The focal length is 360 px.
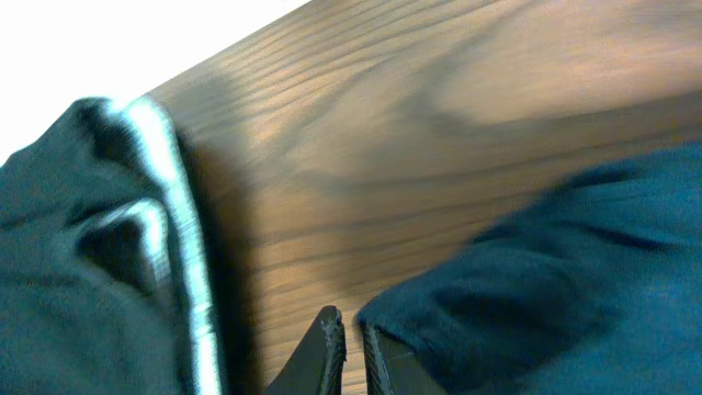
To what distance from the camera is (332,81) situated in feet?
0.667

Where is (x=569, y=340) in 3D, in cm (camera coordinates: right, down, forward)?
(8.1, 5.3, 13.2)

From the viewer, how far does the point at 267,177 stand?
0.205 m

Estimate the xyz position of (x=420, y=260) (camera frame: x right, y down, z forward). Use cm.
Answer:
(3.1, 2.9, 16.4)

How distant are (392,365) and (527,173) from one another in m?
0.122

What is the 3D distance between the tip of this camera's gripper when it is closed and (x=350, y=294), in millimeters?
78

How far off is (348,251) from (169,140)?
0.308ft

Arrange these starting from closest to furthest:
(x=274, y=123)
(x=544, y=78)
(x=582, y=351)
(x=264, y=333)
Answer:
(x=582, y=351) → (x=544, y=78) → (x=264, y=333) → (x=274, y=123)

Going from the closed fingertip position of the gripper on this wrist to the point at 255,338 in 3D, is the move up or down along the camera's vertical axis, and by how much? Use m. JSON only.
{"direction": "down", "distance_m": 0.040}

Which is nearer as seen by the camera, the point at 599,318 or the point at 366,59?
the point at 599,318

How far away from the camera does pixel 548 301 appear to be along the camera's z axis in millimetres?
138

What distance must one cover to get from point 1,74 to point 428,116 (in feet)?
1.294

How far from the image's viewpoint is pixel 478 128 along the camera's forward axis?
0.168 metres

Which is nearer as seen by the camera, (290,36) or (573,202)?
(573,202)

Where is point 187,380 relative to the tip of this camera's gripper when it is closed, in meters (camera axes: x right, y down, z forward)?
(-0.062, 0.035, 0.038)

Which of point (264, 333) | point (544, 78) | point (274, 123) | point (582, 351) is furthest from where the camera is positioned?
point (274, 123)

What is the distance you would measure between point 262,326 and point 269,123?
11.5 centimetres

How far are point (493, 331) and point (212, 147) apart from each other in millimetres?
188

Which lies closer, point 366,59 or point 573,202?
point 573,202

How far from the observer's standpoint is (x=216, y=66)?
0.240 metres

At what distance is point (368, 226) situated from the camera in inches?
6.96

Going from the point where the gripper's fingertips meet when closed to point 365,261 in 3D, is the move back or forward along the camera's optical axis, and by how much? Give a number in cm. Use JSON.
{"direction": "forward", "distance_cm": 7.8}

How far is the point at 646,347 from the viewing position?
0.401 ft

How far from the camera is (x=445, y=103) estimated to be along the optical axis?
17.6cm

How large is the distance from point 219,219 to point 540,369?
176mm

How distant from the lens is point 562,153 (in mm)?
153

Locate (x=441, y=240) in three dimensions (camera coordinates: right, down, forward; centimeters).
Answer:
(4.0, 1.9, 16.3)
